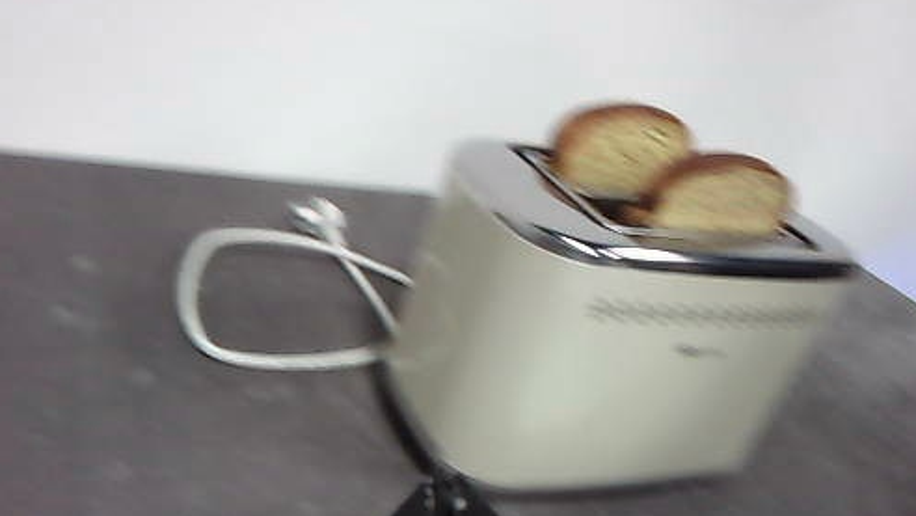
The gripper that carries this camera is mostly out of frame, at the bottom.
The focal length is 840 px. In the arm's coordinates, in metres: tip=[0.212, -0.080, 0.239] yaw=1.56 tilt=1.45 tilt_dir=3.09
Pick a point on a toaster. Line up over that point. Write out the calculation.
Toaster: at (617, 351)
Spot straight below the gripper: below the image
Offset right in the image ≈ 0.126 m
Offset up in the image ≈ 0.287 m
Image right, in the arm's axes = (cos(yaw), sin(yaw)) = (cos(1.56), sin(1.56)) = (0.011, 1.000)
Image up, in the arm's axes = (-sin(yaw), cos(yaw)) = (-1.000, 0.011)
Move = offset right × image right + offset up × image up = 0.126 × (0.011, 1.000) + 0.287 × (-1.000, 0.011) = (-0.286, 0.129) m
Target = tip + move = (0.212, -0.080) + (-0.286, 0.129) = (-0.074, 0.049) m
Length of the move = √((-0.286)² + 0.129²) = 0.314 m
Lined up already (within 0.02 m)? 0.314 ≥ 0.02, so no
